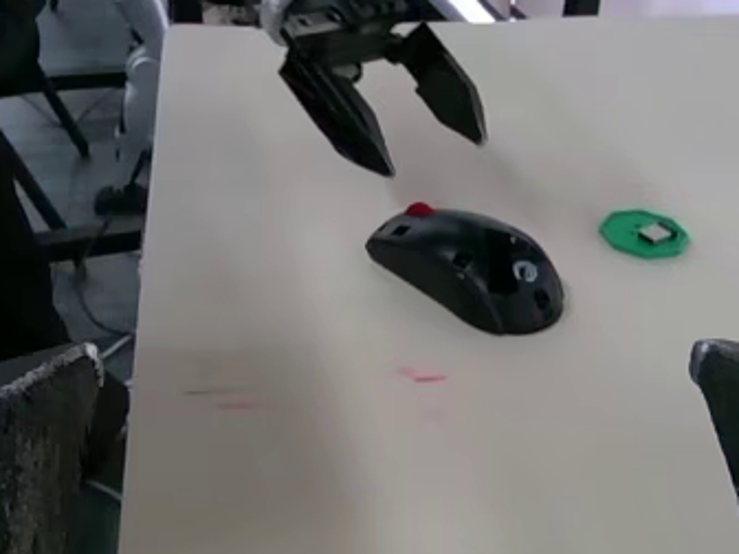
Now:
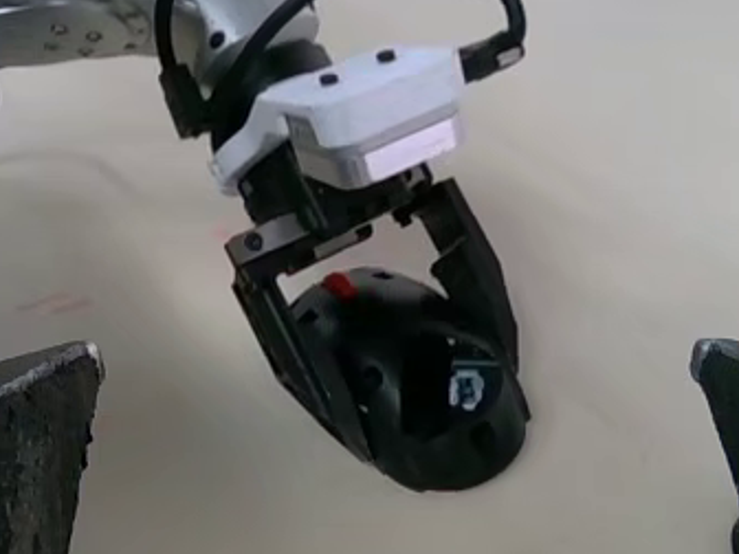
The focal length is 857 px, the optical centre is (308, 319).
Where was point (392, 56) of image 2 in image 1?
moved
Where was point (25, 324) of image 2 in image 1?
[189, 410]
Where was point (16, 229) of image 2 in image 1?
[217, 308]
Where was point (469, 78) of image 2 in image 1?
moved
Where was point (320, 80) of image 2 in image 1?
moved
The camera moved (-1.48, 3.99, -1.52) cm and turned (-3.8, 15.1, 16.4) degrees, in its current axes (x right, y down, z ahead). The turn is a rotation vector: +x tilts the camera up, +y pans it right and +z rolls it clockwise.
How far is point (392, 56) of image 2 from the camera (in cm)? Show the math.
In image 1: it moved, so can't triangulate
Depth by eye ≈ 24.4 cm
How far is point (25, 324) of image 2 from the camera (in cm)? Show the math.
In image 1: (189, 410)
Lens distortion: small
Corrected for the turn = (189, 410) rotated by (3.8, -15.1, -16.4) degrees = (-26, 423)
Disparity in y = 423 − 324 = 99 px
Pixels from centre = 423 − 319 = 104 px
Depth = (focal length × move down − pixels from centre × move ahead) ÷ disparity = (857 × 3.99 − 104 × (-1.52)) ÷ 99 = (3419.43 − (-158.08)) ÷ 99 = 3577.51 ÷ 99 = 36.1 cm
